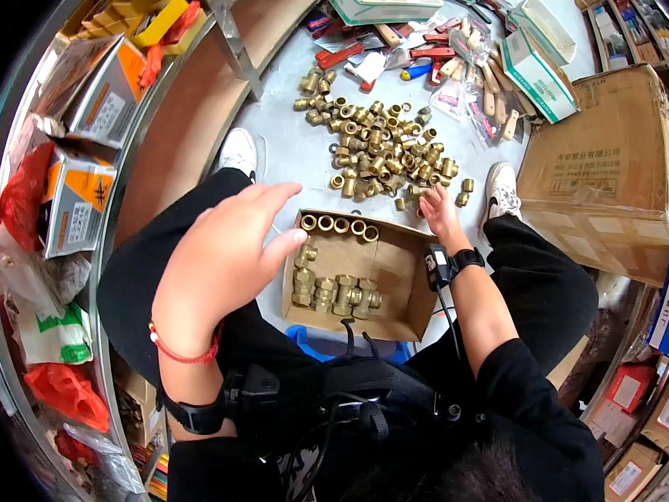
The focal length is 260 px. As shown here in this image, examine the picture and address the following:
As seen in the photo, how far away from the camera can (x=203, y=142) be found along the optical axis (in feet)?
1.415

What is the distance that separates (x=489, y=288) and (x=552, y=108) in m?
0.571

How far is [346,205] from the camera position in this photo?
1.895 feet

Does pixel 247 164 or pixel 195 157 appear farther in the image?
pixel 247 164

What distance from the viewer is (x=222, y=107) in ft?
1.390

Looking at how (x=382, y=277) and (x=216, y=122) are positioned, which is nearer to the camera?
(x=216, y=122)

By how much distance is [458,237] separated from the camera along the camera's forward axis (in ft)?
1.327

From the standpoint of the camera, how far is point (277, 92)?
524mm

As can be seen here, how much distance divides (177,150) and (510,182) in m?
0.788

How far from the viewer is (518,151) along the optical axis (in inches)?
22.52

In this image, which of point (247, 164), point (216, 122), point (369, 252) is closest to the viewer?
point (216, 122)

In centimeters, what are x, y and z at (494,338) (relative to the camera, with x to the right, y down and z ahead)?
(18.2, 10.0, 24.1)

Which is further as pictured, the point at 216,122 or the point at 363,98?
the point at 363,98

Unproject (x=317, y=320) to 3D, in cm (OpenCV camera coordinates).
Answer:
(-3.8, 14.9, 54.4)

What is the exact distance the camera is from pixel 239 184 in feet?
1.585

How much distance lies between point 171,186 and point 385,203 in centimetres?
47.7

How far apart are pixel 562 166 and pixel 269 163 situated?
71.4 centimetres

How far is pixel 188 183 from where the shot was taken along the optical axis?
435 millimetres

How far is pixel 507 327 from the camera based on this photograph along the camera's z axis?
0.245m

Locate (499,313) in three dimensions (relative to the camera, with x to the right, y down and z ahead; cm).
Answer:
(20.0, 7.7, 26.0)

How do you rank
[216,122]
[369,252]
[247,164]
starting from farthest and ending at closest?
[369,252]
[247,164]
[216,122]

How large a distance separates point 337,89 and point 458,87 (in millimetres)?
323

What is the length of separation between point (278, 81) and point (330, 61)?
0.439ft
